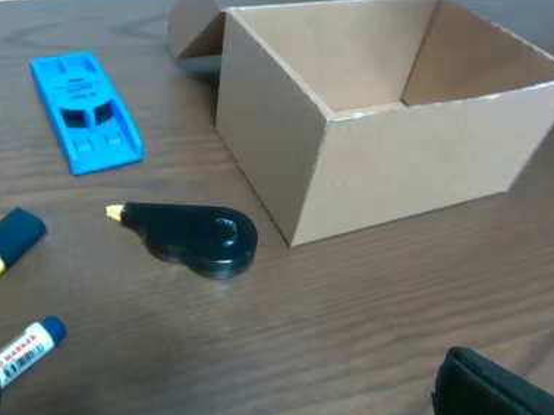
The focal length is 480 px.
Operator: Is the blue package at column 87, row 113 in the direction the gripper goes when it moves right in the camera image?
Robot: No.
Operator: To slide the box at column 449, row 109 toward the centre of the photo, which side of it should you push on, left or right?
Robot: Right.
